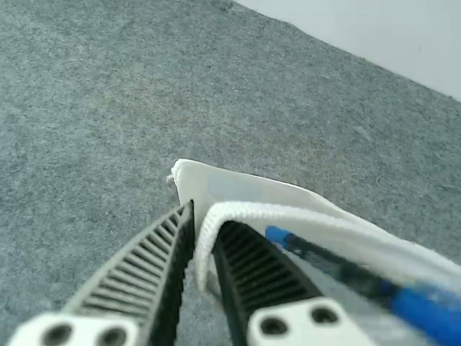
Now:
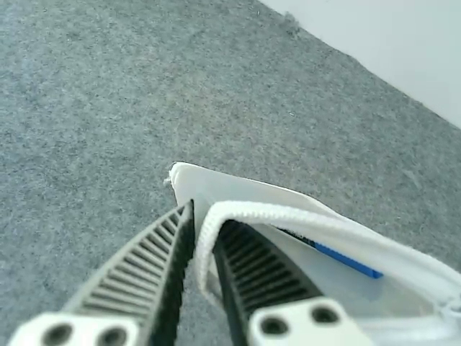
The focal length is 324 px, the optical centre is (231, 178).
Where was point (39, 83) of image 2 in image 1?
out of view
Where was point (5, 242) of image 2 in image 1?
out of view
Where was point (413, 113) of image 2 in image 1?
[357, 69]
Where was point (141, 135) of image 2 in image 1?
[84, 139]
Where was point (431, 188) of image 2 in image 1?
[383, 139]
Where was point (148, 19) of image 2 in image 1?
[73, 17]
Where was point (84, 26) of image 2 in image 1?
[5, 36]
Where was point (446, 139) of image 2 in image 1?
[392, 89]
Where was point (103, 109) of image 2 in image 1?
[39, 120]
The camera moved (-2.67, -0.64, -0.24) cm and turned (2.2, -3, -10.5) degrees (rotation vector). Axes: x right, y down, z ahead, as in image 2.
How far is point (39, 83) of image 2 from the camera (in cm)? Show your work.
In image 1: out of view, so can't triangulate
Depth by eye: about 32.0 cm
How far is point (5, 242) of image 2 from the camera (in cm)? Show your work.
In image 1: out of view, so can't triangulate
Depth by eye: about 25.2 cm
